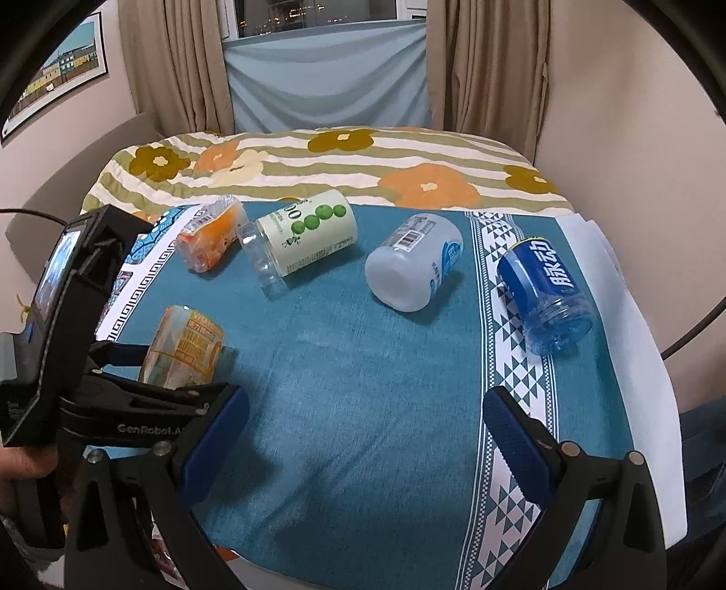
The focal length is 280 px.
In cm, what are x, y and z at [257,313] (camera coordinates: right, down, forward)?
(-10.1, 0.3, 25.2)

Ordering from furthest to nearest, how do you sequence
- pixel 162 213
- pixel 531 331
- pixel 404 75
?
pixel 404 75, pixel 162 213, pixel 531 331

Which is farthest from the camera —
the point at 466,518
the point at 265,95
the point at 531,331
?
the point at 265,95

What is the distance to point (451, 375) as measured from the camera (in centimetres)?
20.6

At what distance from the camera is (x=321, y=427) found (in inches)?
7.35

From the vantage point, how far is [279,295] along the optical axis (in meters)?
0.26

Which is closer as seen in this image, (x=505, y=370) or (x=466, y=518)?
(x=466, y=518)

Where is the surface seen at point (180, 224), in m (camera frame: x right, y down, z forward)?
(-0.302, -0.141, 0.372)

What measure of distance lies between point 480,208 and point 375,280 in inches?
22.02

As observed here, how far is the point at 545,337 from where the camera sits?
0.19 m

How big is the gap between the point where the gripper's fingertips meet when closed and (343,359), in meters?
0.09

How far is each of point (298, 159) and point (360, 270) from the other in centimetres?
80.9

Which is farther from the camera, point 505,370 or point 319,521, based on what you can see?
point 505,370

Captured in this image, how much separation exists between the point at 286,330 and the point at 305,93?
1.51 meters

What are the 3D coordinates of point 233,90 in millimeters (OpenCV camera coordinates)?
(-741, -1249, 1082)

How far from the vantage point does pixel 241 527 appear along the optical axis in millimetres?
137

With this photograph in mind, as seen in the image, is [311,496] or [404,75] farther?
[404,75]

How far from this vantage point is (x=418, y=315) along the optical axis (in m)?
0.24

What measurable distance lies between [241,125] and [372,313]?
5.513ft

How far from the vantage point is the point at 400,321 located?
238mm

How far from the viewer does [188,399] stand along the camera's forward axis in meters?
0.12

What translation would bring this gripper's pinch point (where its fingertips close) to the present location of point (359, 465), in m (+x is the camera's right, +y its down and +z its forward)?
(-0.005, 0.069, 0.040)

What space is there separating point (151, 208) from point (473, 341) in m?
1.16

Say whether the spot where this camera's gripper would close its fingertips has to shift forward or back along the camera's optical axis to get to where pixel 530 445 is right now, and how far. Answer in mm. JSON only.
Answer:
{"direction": "back", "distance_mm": 60}

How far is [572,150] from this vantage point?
732mm

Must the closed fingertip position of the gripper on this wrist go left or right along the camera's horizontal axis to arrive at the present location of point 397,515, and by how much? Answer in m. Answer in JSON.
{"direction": "right", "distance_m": 0.020}

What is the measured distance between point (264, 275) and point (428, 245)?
165 millimetres
